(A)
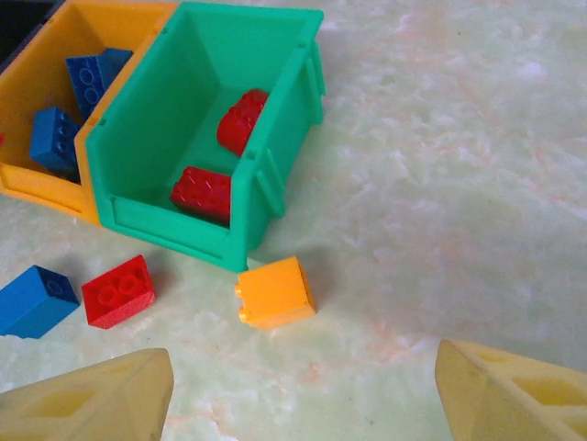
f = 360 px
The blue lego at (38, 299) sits 24 cm from the camera.
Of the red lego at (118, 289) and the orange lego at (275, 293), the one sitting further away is the red lego.
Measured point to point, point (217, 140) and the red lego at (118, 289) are 15 cm apart.
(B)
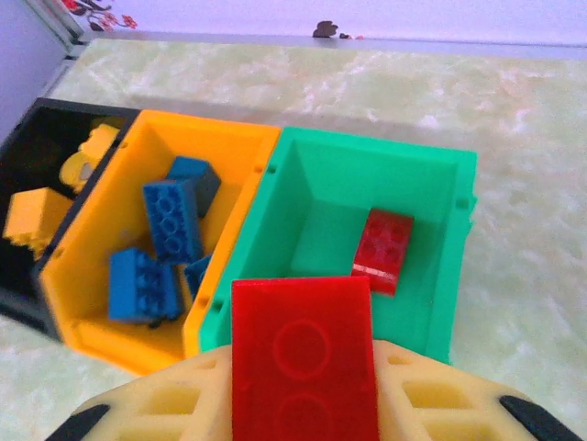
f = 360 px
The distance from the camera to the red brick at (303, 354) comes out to 7 cm.
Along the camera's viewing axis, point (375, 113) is 33 cm out.
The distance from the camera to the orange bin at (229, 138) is 25 cm.
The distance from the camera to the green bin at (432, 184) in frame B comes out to 22 cm.
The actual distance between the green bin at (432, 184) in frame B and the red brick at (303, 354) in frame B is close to 18 cm.
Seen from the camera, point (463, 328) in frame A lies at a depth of 21 cm.
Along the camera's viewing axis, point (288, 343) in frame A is 23 cm out.
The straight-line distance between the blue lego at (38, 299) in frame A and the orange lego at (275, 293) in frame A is 17 cm.
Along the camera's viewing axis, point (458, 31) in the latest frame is 35 cm out.
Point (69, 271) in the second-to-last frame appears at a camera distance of 29 cm.
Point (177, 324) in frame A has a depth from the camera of 25 cm.
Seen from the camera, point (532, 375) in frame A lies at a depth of 7 cm.
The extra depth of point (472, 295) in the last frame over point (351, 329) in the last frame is 17 cm.
